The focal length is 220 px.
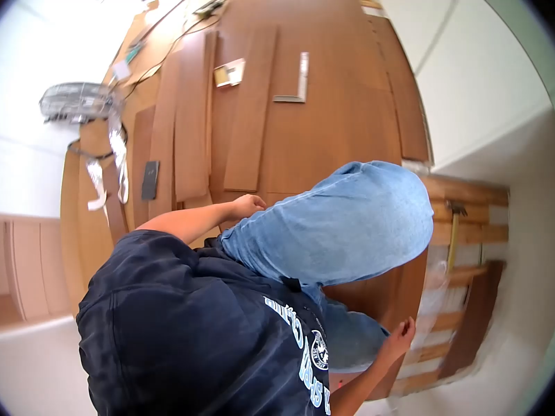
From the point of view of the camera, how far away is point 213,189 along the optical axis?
2.599 feet

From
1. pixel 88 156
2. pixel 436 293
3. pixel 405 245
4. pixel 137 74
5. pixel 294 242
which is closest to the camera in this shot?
pixel 405 245

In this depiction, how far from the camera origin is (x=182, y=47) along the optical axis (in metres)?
0.828

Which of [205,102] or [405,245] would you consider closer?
[405,245]

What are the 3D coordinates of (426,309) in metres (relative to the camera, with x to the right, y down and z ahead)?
(0.613, 0.410, 0.646)

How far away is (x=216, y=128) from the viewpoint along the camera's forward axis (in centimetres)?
79.8

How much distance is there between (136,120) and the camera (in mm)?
865

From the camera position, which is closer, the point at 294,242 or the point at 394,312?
the point at 294,242

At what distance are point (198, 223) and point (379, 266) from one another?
0.382 m

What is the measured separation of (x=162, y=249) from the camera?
0.253 meters

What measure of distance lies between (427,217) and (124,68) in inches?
70.77

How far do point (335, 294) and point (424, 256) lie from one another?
38.2cm

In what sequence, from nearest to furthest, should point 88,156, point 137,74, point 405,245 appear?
point 405,245, point 88,156, point 137,74

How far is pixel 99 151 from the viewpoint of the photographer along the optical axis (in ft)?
3.207

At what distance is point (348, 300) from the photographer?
0.720m

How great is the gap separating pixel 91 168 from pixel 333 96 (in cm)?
129.5

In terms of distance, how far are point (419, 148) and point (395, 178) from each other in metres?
0.674

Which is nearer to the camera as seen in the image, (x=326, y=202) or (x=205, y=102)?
(x=326, y=202)

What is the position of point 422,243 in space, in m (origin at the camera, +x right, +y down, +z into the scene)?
(0.173, 0.041, 0.210)

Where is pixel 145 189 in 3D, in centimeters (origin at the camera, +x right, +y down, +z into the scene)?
(-54.9, -7.8, 77.5)

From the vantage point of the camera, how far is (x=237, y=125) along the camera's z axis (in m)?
0.783

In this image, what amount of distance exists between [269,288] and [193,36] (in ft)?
4.182

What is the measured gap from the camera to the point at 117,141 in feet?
2.769
